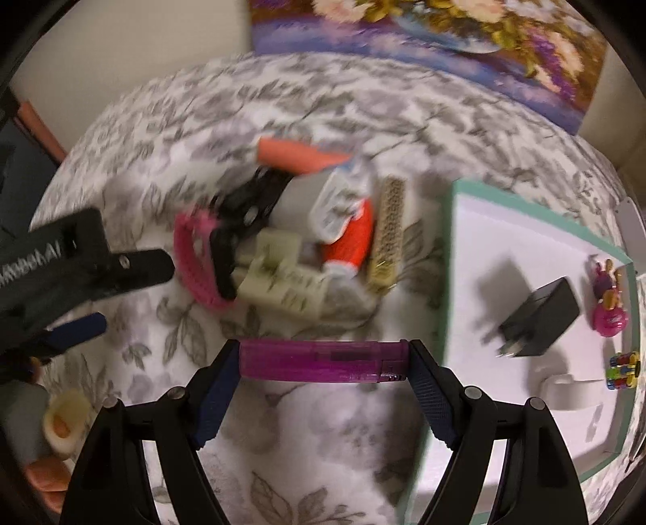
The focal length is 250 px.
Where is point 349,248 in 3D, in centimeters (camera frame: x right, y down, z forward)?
(1.6, -1.7, 14.5)

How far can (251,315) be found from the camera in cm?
15.6

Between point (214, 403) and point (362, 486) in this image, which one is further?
point (362, 486)

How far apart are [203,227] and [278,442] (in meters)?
0.138

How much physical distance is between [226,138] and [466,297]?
25.9cm

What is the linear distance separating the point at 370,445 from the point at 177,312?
0.160 m

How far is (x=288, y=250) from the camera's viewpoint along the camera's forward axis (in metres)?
0.119

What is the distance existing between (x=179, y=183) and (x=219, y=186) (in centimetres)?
5.2

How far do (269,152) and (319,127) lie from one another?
0.236 ft

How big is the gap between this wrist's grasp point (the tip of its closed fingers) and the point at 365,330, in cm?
3.2

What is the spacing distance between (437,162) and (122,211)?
1.050 ft

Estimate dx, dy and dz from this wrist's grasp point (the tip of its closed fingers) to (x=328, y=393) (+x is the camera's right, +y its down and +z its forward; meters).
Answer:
(0.003, 0.033, 0.008)

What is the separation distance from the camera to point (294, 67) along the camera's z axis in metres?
0.258

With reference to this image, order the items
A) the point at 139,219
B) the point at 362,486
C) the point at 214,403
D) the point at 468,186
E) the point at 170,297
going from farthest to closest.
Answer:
the point at 139,219
the point at 170,297
the point at 468,186
the point at 362,486
the point at 214,403

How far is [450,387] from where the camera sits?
7.4 cm

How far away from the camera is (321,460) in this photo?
0.404 feet

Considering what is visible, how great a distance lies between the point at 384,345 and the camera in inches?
4.35

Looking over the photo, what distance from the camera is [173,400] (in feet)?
0.216

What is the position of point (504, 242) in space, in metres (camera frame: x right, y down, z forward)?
(0.144, -0.027, 0.155)

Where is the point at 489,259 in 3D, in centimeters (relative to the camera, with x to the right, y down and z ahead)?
(12.3, -1.3, 15.2)

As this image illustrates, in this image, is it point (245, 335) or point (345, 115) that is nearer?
point (245, 335)

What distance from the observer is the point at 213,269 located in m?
0.130

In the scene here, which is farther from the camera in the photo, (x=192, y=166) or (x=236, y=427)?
(x=192, y=166)

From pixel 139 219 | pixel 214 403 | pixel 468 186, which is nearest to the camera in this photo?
pixel 214 403

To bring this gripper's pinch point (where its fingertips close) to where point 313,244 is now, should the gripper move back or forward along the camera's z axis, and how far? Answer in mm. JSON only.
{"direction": "forward", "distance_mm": 38}

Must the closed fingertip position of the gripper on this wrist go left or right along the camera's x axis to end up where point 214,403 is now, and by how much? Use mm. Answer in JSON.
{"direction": "left", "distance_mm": 40}

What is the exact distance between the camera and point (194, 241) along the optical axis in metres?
0.176
